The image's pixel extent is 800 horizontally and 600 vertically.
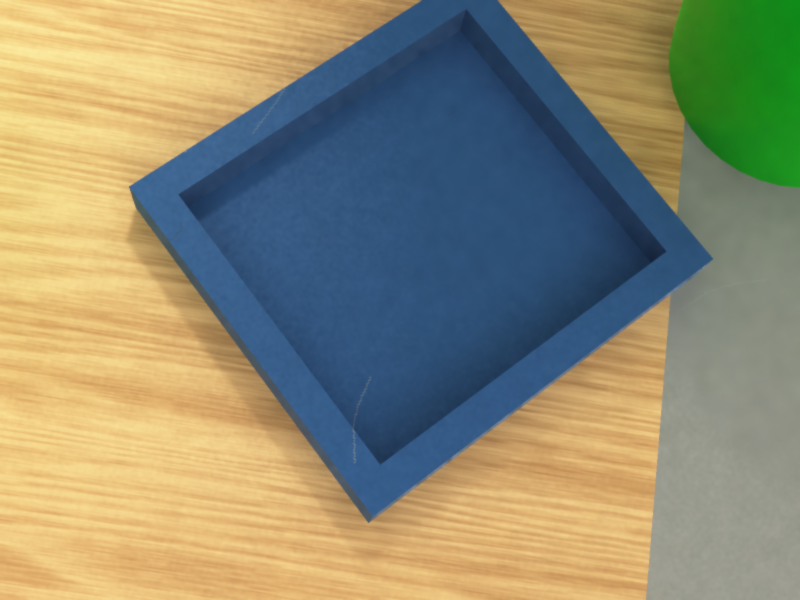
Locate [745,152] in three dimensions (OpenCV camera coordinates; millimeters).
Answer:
(83, -36, 293)

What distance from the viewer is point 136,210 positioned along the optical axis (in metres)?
0.29

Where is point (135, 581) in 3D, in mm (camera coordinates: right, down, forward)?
(-58, 61, 264)

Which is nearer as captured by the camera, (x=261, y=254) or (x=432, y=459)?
(x=432, y=459)

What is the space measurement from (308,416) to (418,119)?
8.1 cm

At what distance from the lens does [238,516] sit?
0.27 metres

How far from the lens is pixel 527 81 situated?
29.1 cm

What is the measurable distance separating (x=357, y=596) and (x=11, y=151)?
0.434 feet

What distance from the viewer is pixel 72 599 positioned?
26.1 centimetres

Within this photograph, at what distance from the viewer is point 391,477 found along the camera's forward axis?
261mm

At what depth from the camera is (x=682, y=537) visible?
27.8cm

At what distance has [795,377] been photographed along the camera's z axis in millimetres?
291

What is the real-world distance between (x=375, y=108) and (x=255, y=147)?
0.111 ft

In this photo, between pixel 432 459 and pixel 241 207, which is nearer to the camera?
pixel 432 459

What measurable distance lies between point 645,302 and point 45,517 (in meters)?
0.14

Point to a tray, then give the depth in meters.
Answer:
(417,240), 0.288 meters

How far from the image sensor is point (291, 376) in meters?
0.27

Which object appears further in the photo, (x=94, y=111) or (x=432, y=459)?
(x=94, y=111)
